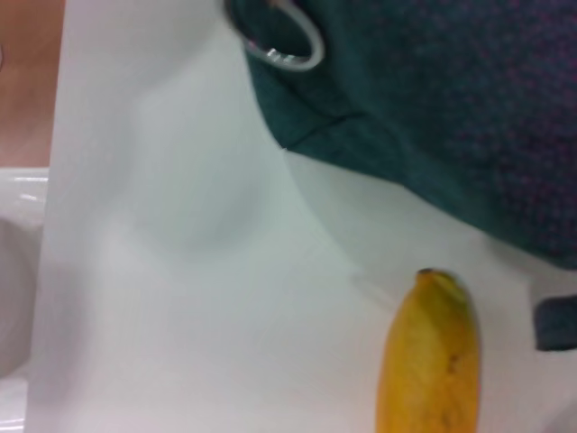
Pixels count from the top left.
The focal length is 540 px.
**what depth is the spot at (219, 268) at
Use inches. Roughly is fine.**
10 inches or so.

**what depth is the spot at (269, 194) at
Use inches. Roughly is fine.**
10 inches or so.

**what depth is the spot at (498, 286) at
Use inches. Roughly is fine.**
9 inches or so.

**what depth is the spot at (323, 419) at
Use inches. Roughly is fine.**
9 inches or so.

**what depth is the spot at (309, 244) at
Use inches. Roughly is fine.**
10 inches or so.

